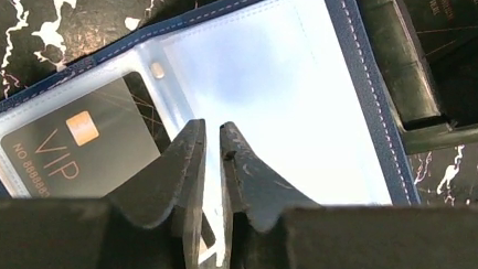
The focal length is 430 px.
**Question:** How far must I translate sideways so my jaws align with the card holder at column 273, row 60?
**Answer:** My estimate is 0.022 metres to the right.

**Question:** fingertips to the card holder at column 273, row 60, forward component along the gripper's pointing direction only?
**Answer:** 0.023 metres more.

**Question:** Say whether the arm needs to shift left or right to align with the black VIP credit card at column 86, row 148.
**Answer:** The answer is left.

